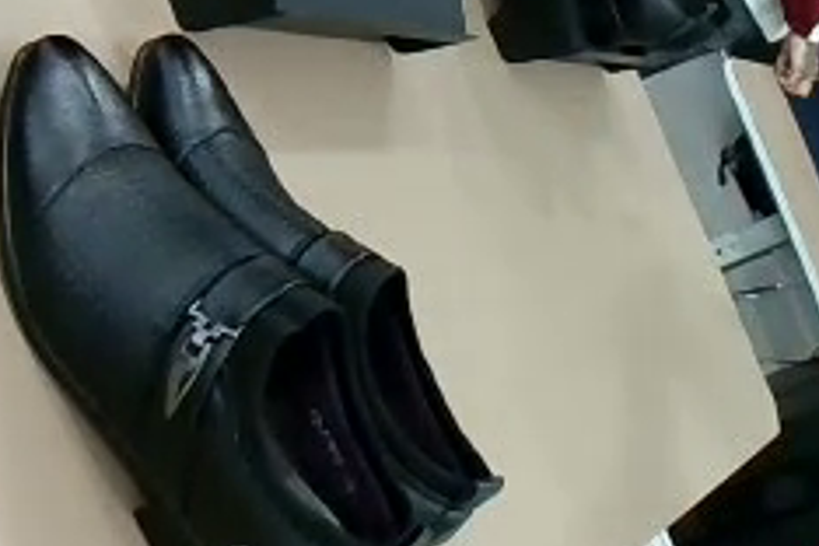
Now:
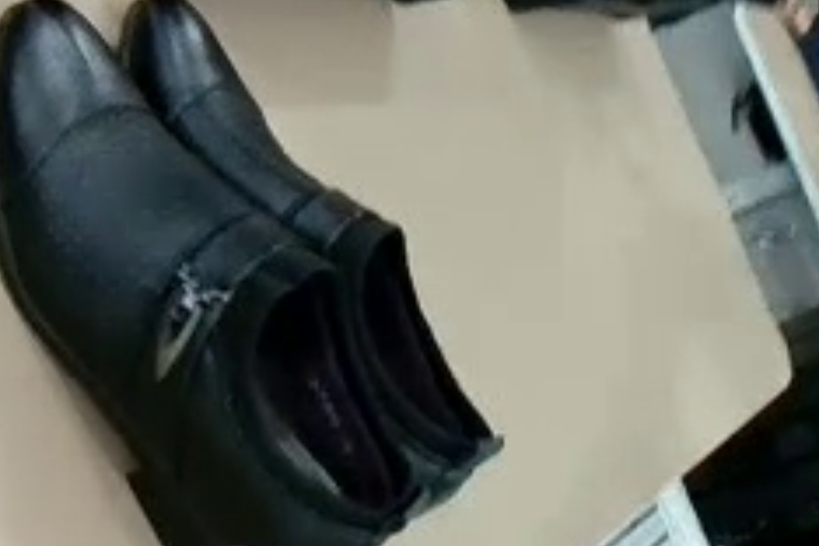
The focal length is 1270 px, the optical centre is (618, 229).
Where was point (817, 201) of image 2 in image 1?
[806, 257]
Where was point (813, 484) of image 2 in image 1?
[800, 539]
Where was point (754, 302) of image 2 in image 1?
[743, 353]
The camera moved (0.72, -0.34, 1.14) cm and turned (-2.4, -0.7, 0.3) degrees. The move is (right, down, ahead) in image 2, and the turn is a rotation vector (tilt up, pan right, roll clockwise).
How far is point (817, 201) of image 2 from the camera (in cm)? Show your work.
Same point in image 1: (806, 257)
Lens distortion: small
Corrected for the turn = (806, 257) rotated by (2.4, 0.7, -0.3) degrees = (822, 203)
Disparity in x = 822 - 817 = 5 px, too small to triangulate
Estimated depth: about 205.6 cm
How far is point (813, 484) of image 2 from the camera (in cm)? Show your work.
Same point in image 1: (800, 539)
Lens distortion: too large to triangulate
Estimated depth: about 212.9 cm
